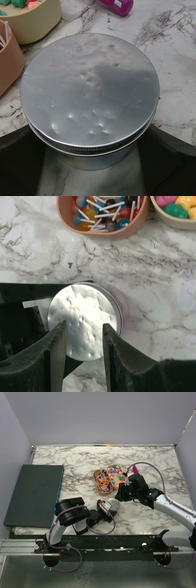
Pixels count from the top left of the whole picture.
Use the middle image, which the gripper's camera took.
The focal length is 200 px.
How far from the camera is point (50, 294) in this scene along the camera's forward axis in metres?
0.23

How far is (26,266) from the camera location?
305 millimetres

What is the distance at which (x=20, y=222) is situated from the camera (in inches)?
11.91

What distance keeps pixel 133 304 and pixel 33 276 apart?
159mm

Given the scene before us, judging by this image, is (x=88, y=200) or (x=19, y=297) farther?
(x=88, y=200)

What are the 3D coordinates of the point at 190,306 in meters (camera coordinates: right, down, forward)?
(0.106, 0.015, 0.228)

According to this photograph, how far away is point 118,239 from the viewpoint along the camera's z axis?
0.25 meters

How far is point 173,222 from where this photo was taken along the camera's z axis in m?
0.20

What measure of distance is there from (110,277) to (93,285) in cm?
5.8

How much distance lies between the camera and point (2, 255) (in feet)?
1.05

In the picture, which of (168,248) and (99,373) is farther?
(99,373)

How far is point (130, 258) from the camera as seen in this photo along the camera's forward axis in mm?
248

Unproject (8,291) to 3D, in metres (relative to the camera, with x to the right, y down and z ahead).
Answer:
(-0.090, -0.003, 0.194)

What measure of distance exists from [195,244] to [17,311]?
21.3 cm

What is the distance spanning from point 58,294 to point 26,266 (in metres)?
0.13

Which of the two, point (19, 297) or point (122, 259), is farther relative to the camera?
point (122, 259)

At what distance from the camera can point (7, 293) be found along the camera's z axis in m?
0.19
